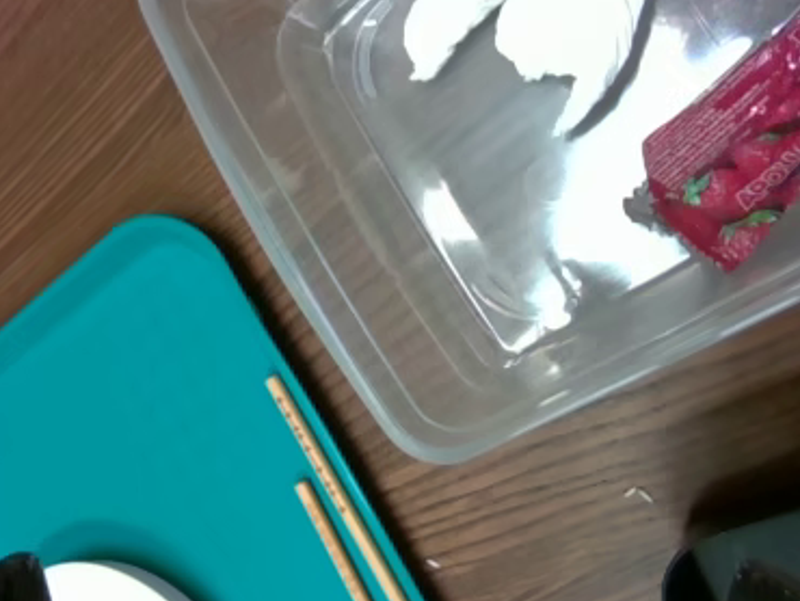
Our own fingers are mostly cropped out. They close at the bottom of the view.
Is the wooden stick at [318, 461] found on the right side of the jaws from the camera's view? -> no
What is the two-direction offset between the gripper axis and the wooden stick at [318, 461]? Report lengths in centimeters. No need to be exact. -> left: 3 centimeters and down: 12 centimeters
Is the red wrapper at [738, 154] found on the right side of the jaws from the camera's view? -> yes
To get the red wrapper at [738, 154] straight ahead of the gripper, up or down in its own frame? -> up
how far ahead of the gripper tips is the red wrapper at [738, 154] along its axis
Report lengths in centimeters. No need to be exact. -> 15 centimeters
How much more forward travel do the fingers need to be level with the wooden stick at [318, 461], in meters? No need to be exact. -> 0.21 meters
